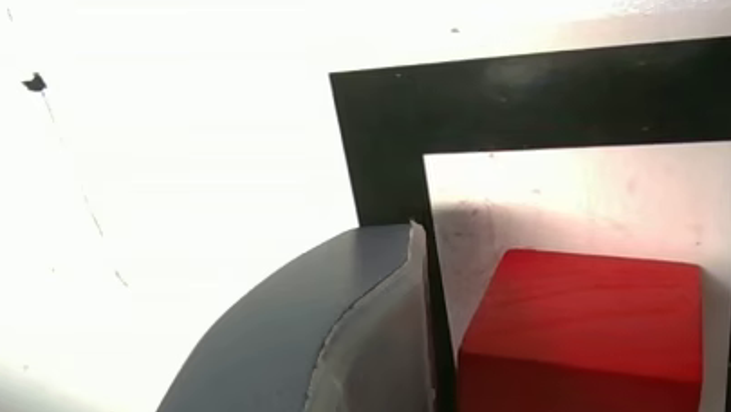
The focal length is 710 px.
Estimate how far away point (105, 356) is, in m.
0.216
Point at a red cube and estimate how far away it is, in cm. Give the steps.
Position in the image: (578, 376)
Endpoints: (459, 375), (699, 390)
Size in the image = √((699 - 459)² + (390 - 375)²) = 240 px
Physical size ≈ 3.9 cm
Distance = focal length · physical size / size in the image = 710 · 3.9 / 240 = 11.5 cm
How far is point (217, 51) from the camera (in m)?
0.152
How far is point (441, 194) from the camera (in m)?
0.151
